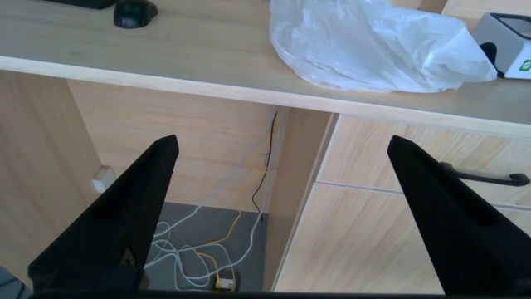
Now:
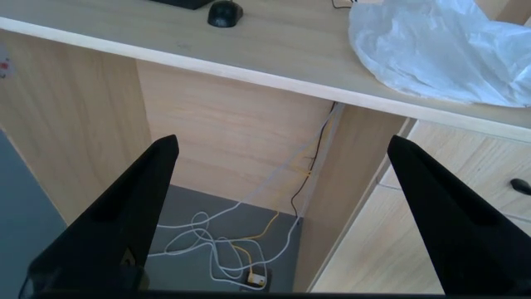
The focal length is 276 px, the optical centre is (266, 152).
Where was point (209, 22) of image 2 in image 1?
[115, 23]
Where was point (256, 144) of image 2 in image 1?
[208, 145]
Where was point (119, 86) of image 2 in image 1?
[43, 99]
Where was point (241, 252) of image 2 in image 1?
[206, 259]
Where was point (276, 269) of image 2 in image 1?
[244, 270]
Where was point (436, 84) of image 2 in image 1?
[353, 75]
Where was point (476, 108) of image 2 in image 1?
[395, 97]
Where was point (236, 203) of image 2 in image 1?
[197, 207]
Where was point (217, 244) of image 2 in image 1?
[181, 253]
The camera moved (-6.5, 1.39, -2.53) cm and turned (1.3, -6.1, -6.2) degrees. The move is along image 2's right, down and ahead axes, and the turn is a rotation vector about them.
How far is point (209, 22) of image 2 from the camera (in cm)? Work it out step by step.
Same point in image 1: (115, 23)
Lens distortion: small
Without the rotation = (115, 23) rotated by (-1.3, 6.1, 6.2) degrees = (166, 23)
Parallax in x = 166 - 209 = -43 px
Pixels from centre = 166 - 266 = -100 px
Depth = (focal length * move right - pixels from centre * move ahead) / parallax = (276 * (-6.5) - (-100) * (-2.53)) / (-43) = (-1794 - 253) / (-43) = -2047 / (-43) = 47.6 cm
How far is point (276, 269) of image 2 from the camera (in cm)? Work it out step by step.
Same point in image 1: (244, 270)
Lens distortion: small
Without the rotation = (244, 270) rotated by (-1.3, 6.1, 6.2) degrees = (260, 275)
Parallax in x = 260 - 276 = -16 px
Pixels from centre = 260 - 266 = -6 px
Depth = (focal length * move right - pixels from centre * move ahead) / parallax = (276 * (-6.5) - (-6) * (-2.53)) / (-16) = (-1794 - 15.18) / (-16) = -1809.18 / (-16) = 113.1 cm
